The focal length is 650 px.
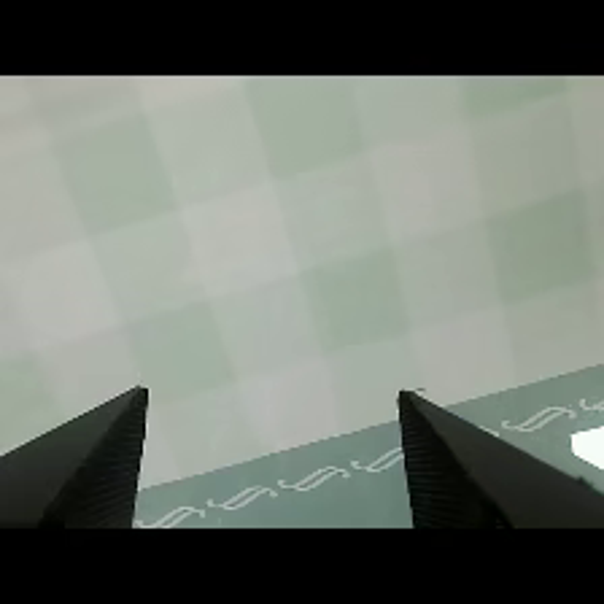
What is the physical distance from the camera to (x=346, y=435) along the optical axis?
0.964 feet

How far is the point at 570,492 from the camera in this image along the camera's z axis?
3.20 inches

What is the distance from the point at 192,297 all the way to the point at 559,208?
0.15 metres

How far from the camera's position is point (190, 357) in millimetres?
282

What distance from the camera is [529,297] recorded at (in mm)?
274

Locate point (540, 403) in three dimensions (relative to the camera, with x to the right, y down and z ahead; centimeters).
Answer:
(11.6, 4.1, 29.0)

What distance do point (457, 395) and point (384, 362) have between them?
3.7 centimetres

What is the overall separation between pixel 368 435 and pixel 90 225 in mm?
151

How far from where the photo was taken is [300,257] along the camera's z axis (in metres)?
0.27

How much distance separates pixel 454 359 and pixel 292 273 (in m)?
0.08

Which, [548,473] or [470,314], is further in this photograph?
[470,314]

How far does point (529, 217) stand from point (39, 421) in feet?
0.75

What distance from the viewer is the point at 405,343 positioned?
0.28 m

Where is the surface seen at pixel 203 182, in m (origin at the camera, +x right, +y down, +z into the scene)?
(-0.031, -0.052, 0.259)

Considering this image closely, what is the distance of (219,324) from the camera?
277 millimetres

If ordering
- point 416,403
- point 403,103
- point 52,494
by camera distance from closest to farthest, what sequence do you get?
point 52,494
point 416,403
point 403,103

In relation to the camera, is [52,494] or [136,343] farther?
[136,343]

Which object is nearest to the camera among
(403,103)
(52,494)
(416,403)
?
(52,494)

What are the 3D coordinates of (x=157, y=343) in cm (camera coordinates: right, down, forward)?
(-5.3, 1.4, 28.0)

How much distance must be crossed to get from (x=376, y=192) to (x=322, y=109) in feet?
0.13

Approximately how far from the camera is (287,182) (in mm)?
259

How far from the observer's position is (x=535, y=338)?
0.919 feet
